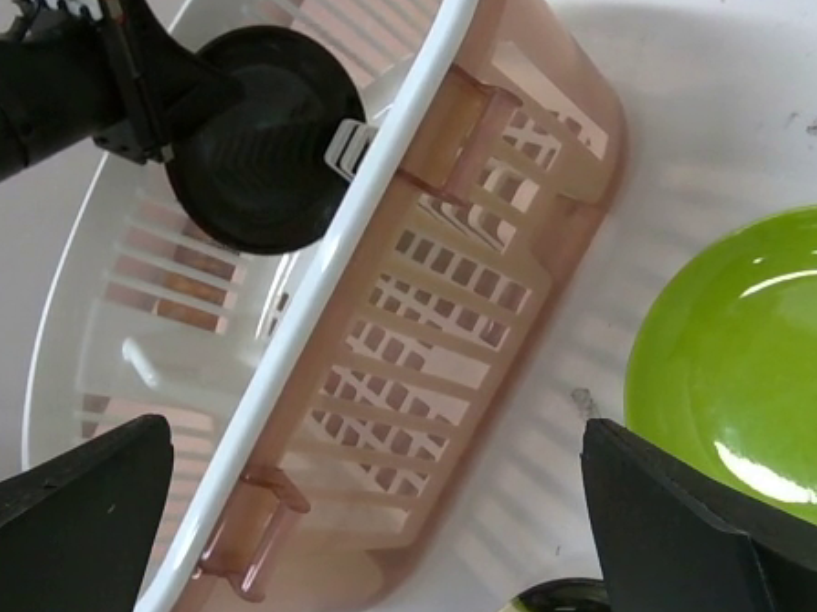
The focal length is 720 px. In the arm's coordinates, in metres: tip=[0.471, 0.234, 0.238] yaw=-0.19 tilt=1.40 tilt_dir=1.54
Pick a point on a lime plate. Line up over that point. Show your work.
Lime plate: pixel (806, 364)
Where the gripper would land: (756, 560)
Offset right in the image ~ 0.037 m
Offset up in the image ~ 0.072 m
Image right, in the arm's axes = (cos(yaw), sin(yaw)) = (cos(-0.19), sin(-0.19)) = (0.982, -0.189)
Image up, in the arm's axes = (-sin(yaw), cos(yaw)) = (0.189, 0.982)
Move = offset right * image right + offset up * image up = 0.037 * (0.982, -0.189) + 0.072 * (0.189, 0.982) = (0.050, 0.064) m
Target = tip + move = (0.471, 0.234) + (0.050, 0.064) = (0.521, 0.298) m
Distance to move = sqrt(0.050**2 + 0.064**2) = 0.081 m
Already lined up (within 0.02 m)? 0.081 >= 0.02, so no
